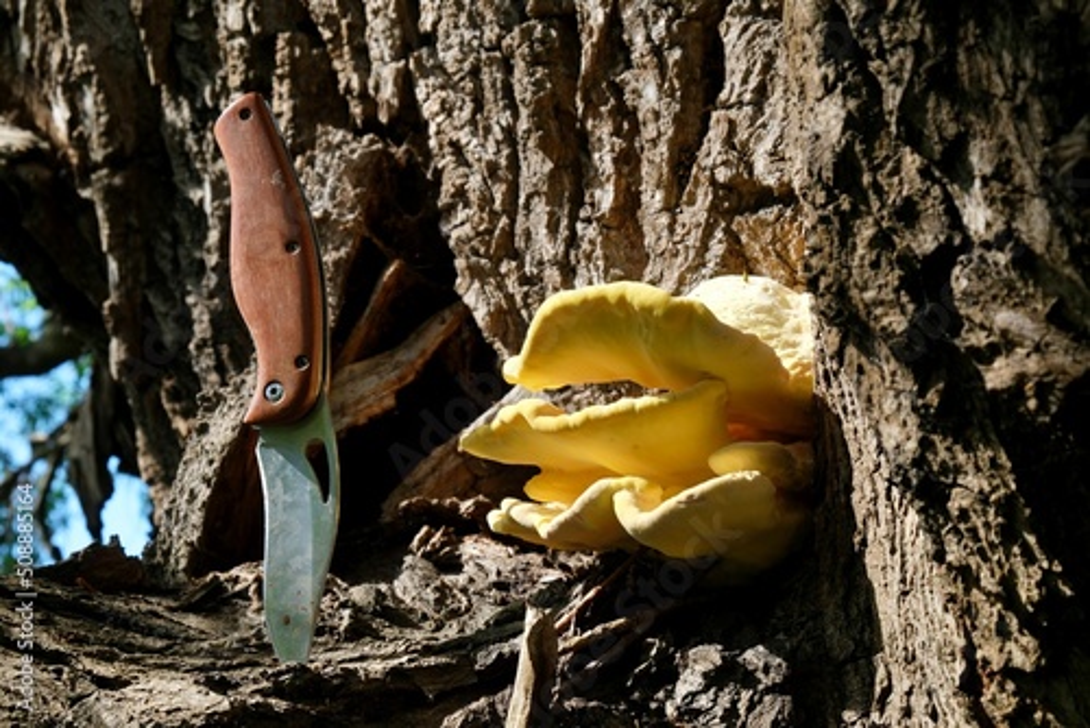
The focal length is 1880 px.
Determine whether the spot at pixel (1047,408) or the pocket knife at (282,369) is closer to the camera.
The spot at pixel (1047,408) is nearer.
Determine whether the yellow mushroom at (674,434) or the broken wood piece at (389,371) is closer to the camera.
The yellow mushroom is nearer.
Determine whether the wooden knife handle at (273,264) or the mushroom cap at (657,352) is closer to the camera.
The mushroom cap is nearer.
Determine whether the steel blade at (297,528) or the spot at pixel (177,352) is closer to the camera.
The steel blade at (297,528) is nearer.
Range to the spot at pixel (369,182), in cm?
78.7 centimeters.
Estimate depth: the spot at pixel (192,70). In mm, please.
Around 890 millimeters.
